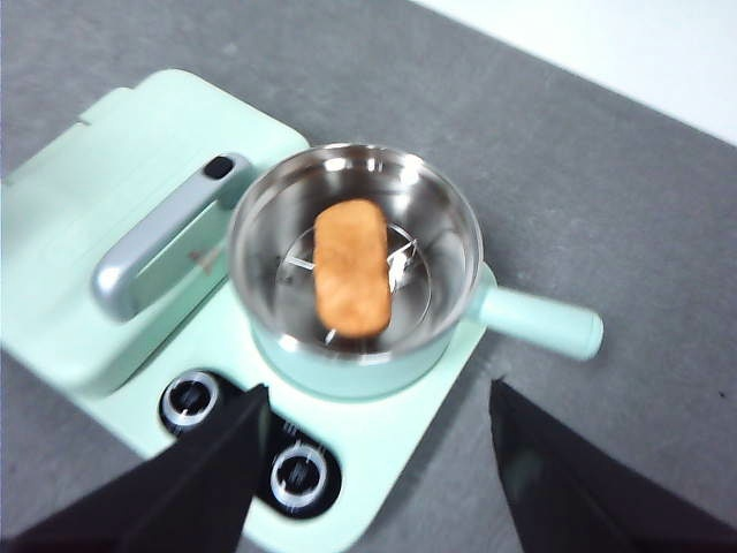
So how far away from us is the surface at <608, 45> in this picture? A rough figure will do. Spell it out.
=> five hundred seventy-four millimetres
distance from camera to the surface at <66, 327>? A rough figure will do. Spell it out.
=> three hundred thirty-three millimetres
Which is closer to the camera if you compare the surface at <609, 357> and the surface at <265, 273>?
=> the surface at <265, 273>
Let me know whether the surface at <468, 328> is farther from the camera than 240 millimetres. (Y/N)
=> Y
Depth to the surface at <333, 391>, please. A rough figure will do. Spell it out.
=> three hundred thirty-nine millimetres
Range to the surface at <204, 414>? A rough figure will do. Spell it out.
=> three hundred twenty-six millimetres
